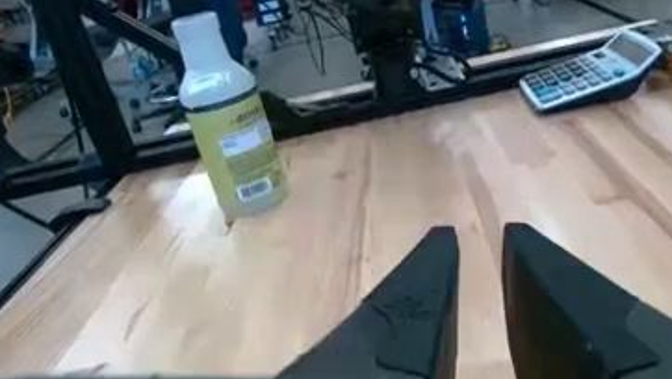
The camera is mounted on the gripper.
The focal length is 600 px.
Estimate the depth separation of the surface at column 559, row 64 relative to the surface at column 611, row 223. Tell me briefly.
About 0.301 m further away.

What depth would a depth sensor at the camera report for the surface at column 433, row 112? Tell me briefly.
The surface at column 433, row 112 sits about 0.705 m away.

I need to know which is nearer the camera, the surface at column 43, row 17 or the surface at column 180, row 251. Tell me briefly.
the surface at column 180, row 251

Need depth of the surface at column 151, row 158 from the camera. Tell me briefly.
The depth is 0.788 m.

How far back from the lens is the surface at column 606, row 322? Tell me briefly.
It's about 0.066 m away.

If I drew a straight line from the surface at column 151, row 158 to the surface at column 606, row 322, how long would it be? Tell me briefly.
Straight line: 0.767 m.

